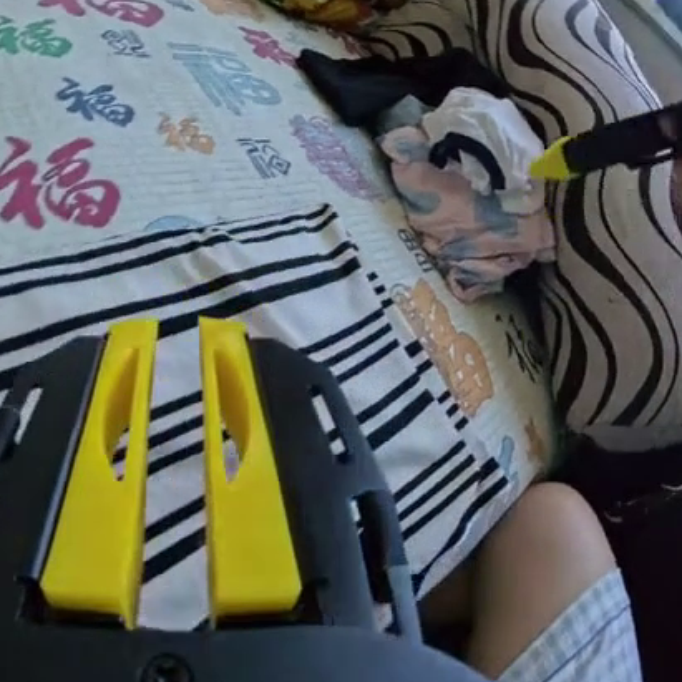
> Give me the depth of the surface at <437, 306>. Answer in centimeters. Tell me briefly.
Estimated at 49.3 centimeters.
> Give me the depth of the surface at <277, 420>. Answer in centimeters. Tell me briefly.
Estimated at 9.1 centimeters.
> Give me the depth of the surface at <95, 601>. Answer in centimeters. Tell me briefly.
Estimated at 5.5 centimeters.
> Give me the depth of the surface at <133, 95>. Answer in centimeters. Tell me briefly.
Estimated at 36.9 centimeters.
